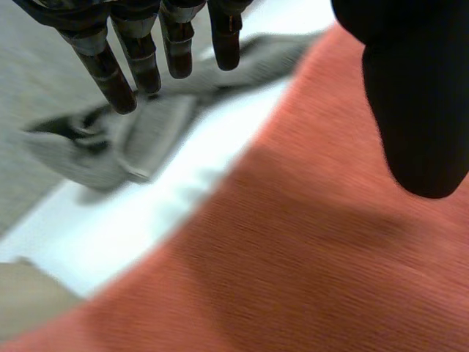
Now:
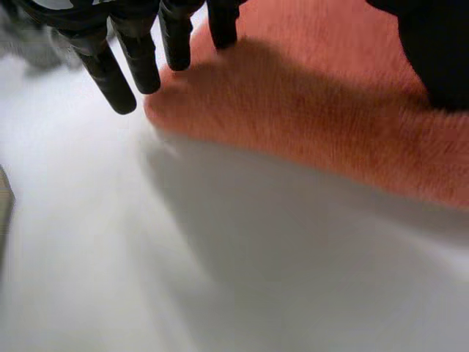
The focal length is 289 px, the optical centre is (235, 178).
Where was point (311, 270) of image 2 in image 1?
out of view
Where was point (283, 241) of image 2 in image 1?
out of view
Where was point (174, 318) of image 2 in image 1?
out of view
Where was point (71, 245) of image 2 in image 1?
out of view
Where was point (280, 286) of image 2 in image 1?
out of view
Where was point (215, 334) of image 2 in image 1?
out of view
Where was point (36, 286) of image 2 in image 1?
out of view
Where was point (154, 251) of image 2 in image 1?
out of view
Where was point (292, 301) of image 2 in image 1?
out of view
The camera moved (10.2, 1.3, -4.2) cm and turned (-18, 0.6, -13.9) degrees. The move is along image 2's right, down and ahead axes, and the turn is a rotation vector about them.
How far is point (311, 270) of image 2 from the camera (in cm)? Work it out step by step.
Same point in image 1: out of view, so can't triangulate
Estimated depth: about 13.9 cm
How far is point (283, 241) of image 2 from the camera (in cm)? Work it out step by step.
Same point in image 1: out of view, so can't triangulate
Estimated depth: about 14.9 cm
